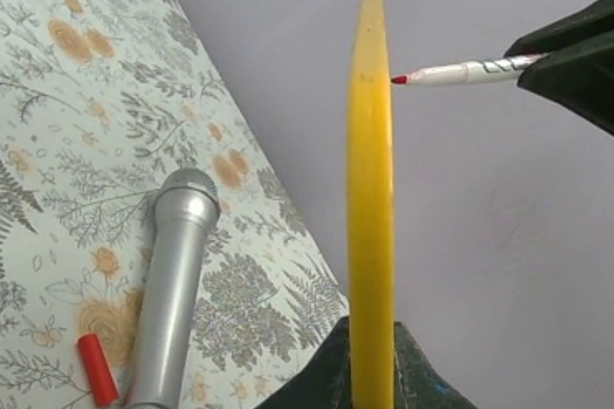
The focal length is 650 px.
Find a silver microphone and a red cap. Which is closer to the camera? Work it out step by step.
Silver microphone: at (186, 202), depth ≈ 47.6 cm
Red cap: at (98, 371), depth ≈ 36.3 cm
Comparison: 36.3 < 47.6
Closer: red cap
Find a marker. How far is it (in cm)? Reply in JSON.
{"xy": [498, 70], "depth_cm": 29.3}
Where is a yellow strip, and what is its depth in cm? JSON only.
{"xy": [369, 153], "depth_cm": 8.5}
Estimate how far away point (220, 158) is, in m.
0.650
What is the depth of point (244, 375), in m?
0.497
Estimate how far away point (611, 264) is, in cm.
70.2
